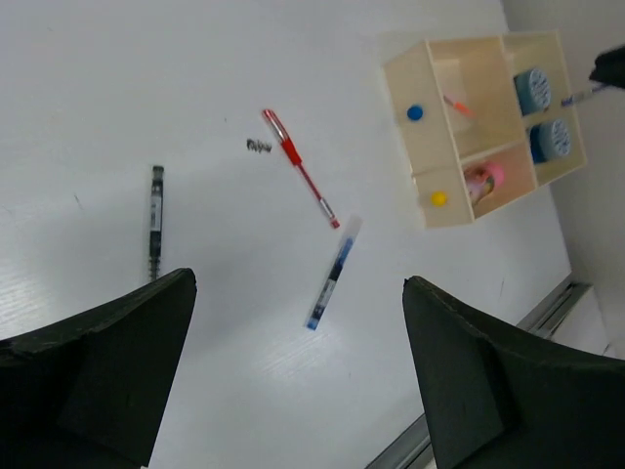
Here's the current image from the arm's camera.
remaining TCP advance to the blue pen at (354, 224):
8.7 inches
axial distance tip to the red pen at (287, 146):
9.9 inches
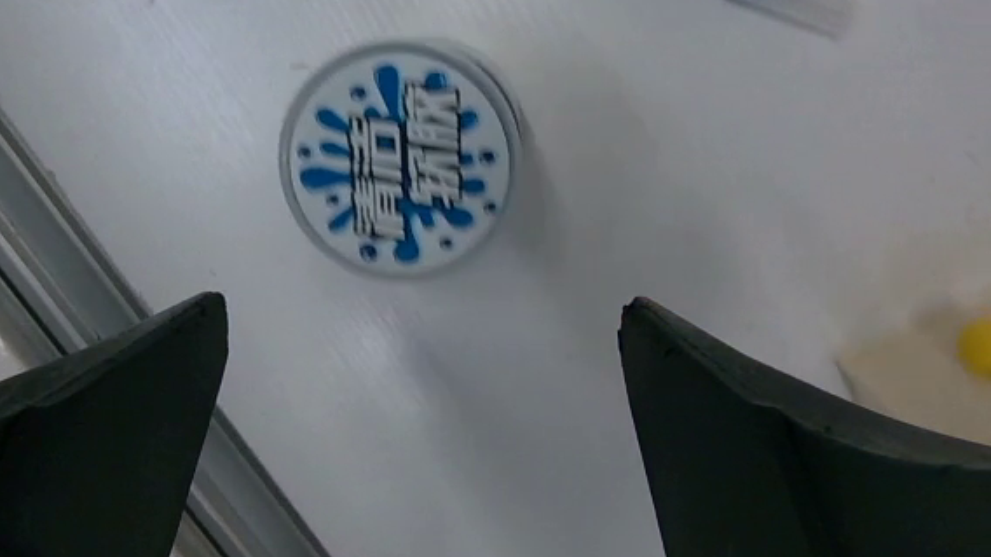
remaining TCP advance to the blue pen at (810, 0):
4.5 inches
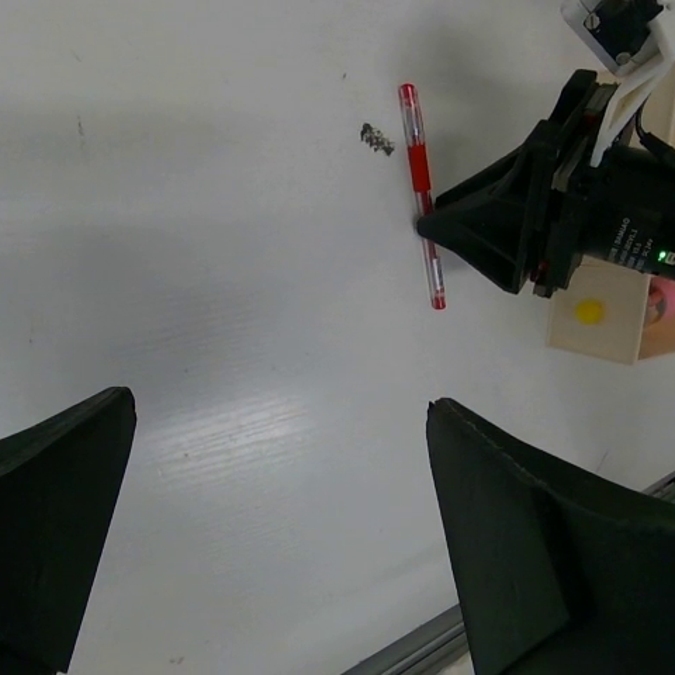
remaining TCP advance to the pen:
9.7 inches
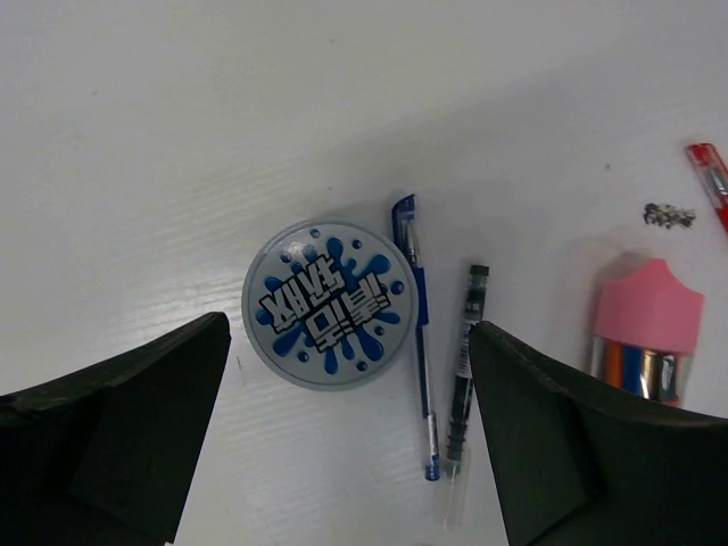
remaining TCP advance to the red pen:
4.3 inches
